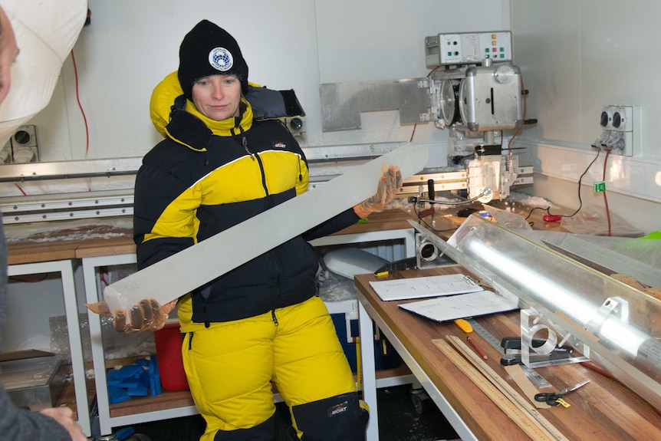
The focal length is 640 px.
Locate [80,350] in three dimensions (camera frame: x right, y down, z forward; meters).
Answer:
(-1.04, 0.54, 2.65)

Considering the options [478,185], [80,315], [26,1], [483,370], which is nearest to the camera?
[483,370]

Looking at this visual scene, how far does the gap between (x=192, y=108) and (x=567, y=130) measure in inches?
68.4

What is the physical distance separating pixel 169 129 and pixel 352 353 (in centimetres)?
152

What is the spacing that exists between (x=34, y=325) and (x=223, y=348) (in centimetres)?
186

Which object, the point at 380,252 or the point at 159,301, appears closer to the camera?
the point at 159,301

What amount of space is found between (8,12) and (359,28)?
2.05m

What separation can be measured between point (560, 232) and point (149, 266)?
4.63ft

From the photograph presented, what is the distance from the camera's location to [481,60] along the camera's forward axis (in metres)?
3.03

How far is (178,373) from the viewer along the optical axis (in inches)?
112

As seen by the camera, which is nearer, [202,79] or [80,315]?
[202,79]

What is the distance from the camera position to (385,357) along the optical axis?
2949mm

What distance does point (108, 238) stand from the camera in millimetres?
2734

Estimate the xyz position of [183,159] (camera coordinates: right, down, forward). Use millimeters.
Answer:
(-436, -180, 1890)

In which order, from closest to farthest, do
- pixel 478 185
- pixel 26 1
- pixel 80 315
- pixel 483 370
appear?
pixel 483 370
pixel 26 1
pixel 478 185
pixel 80 315

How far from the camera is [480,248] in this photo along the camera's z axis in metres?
1.89

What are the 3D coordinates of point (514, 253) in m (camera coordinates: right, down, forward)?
(0.51, 0.09, 1.75)

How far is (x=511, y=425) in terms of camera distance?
1.17 metres

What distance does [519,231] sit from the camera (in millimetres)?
2215

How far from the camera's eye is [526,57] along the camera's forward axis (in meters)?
3.23

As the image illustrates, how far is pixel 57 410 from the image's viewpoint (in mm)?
1035

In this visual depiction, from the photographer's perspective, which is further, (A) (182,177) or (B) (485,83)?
(B) (485,83)

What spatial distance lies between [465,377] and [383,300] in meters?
0.58
